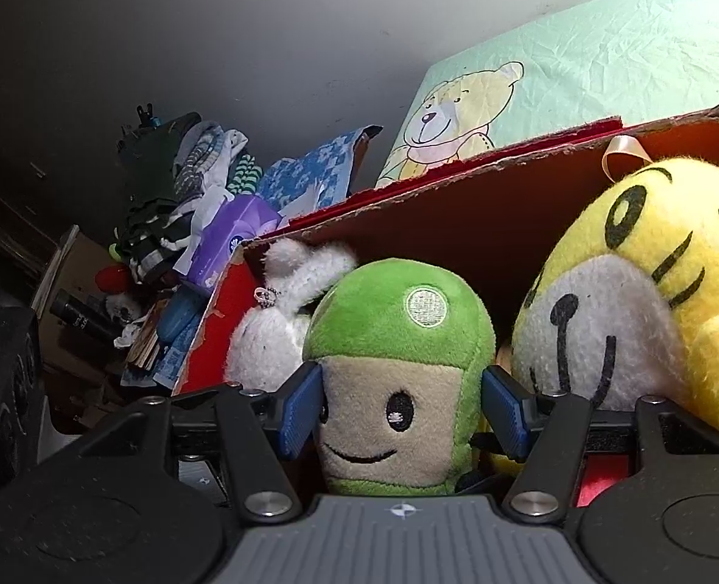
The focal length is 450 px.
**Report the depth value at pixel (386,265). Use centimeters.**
14.7cm

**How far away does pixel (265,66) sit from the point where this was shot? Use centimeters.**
67.7cm

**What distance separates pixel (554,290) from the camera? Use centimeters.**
12.6cm

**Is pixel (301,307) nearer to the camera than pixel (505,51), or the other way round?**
pixel (301,307)

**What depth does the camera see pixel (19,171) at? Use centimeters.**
142.3cm

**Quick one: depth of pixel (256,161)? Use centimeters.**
90.7cm

